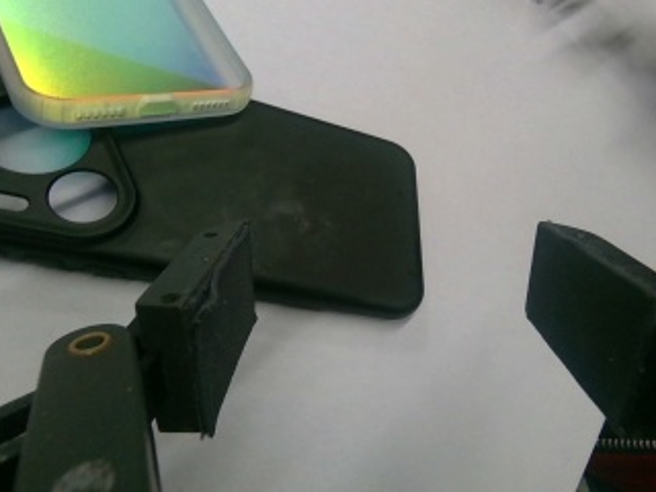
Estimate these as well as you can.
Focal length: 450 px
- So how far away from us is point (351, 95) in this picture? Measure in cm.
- ~20.9 cm
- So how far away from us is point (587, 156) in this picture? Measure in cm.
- ~25.9 cm
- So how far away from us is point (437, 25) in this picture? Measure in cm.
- ~26.2 cm
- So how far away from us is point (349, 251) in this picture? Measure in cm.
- ~15.8 cm
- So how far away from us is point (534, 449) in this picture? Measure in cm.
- ~16.0 cm
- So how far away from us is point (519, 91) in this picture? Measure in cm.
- ~26.3 cm
